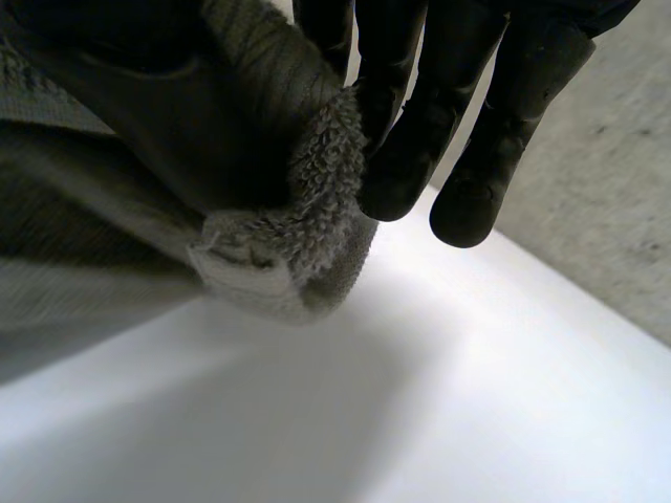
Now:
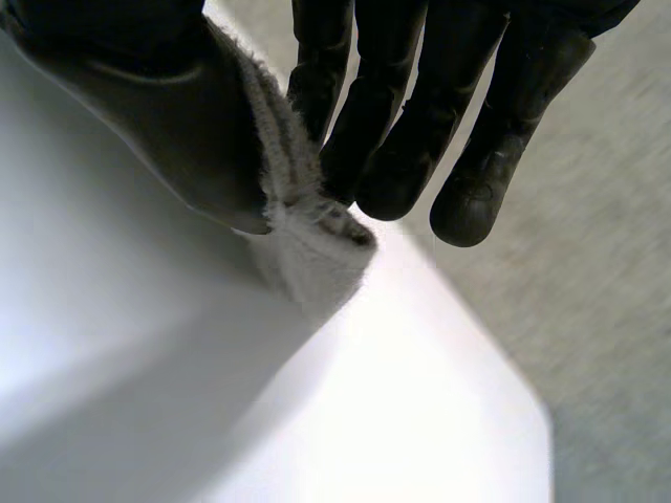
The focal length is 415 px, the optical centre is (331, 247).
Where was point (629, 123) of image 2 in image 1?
out of view
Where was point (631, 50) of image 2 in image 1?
out of view
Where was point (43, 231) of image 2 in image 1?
out of view
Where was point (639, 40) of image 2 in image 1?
out of view
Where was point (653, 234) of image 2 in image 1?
out of view
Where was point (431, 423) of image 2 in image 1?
out of view
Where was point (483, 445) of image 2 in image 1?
out of view
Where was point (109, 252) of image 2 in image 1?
out of view
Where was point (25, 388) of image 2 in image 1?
out of view
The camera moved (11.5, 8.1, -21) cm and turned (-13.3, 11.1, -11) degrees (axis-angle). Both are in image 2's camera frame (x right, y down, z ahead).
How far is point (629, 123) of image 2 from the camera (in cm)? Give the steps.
Match in image 1: out of view, so can't triangulate
Estimated depth ≈ 54.3 cm
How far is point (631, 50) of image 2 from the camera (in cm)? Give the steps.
Match in image 1: out of view, so can't triangulate
Estimated depth ≈ 52.9 cm
